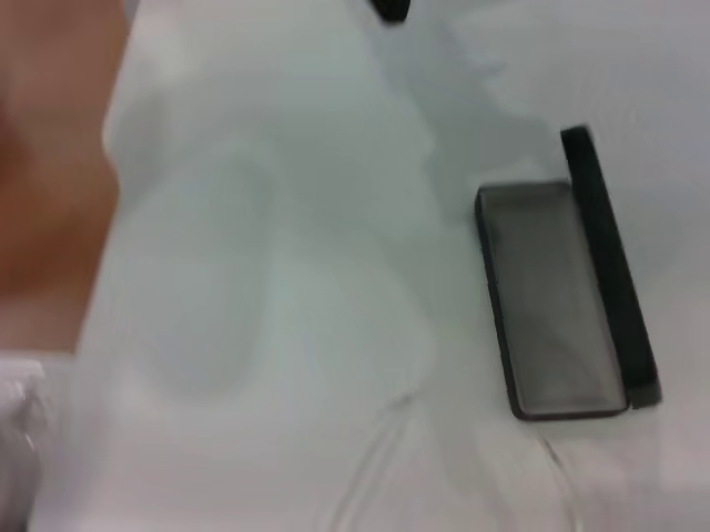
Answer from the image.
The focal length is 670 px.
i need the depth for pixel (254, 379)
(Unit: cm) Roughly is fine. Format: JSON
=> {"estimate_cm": 41}
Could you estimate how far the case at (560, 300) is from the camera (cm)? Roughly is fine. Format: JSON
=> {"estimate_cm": 43}
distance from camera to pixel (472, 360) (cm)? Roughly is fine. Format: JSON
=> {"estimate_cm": 43}
